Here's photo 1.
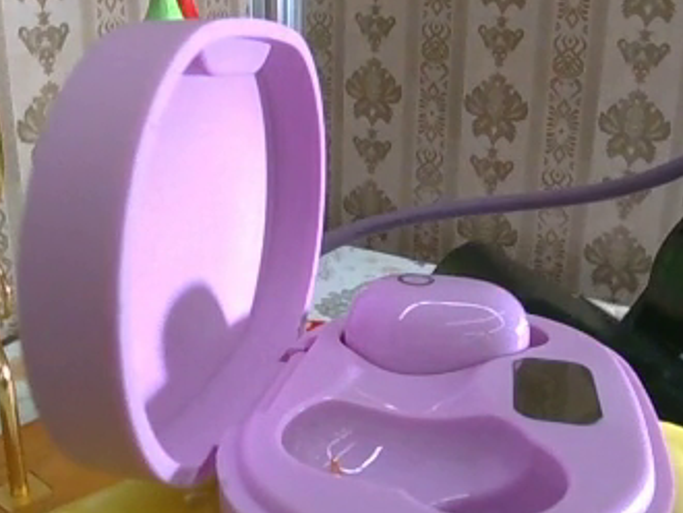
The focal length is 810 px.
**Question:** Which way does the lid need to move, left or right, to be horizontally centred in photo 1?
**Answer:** Right

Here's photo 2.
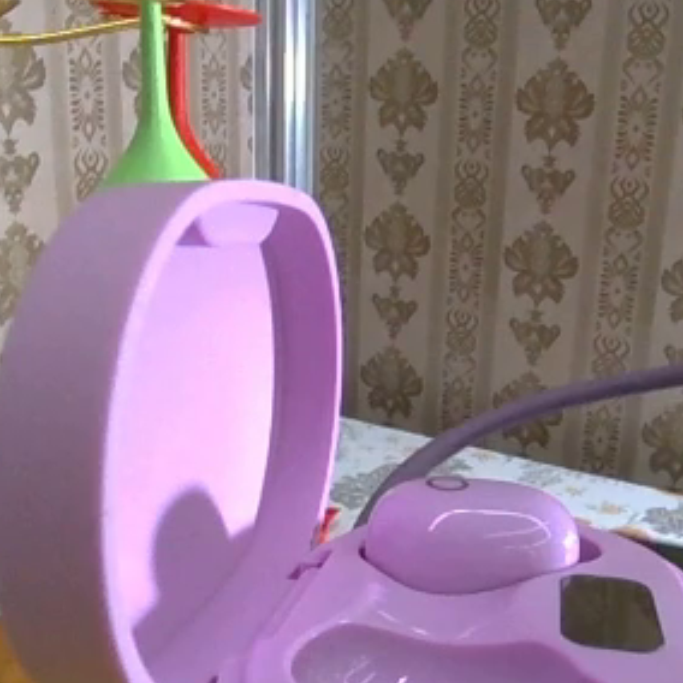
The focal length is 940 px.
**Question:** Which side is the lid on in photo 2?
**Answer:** Left

